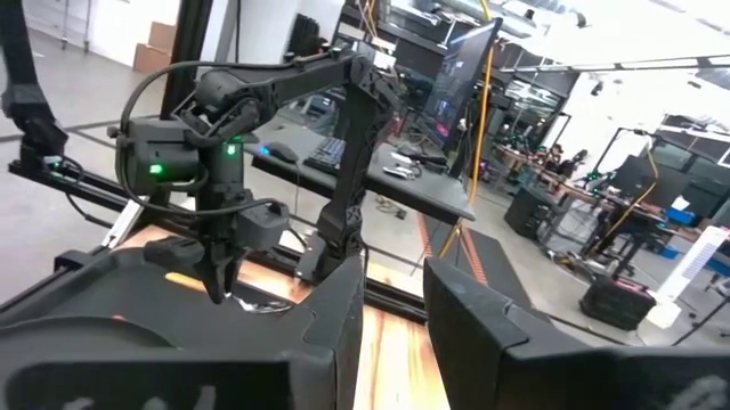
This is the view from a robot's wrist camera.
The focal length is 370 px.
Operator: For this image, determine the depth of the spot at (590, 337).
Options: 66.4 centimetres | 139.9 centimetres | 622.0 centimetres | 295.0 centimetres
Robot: 295.0 centimetres
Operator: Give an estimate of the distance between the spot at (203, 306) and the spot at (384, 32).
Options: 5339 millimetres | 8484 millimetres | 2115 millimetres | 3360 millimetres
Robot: 5339 millimetres
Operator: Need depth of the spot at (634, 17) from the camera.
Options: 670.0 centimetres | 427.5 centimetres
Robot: 427.5 centimetres
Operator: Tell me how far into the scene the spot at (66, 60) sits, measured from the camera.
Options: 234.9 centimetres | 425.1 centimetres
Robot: 425.1 centimetres
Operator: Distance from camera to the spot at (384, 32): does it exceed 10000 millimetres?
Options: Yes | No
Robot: No
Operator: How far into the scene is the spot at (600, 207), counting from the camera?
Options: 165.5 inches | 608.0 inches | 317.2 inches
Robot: 165.5 inches
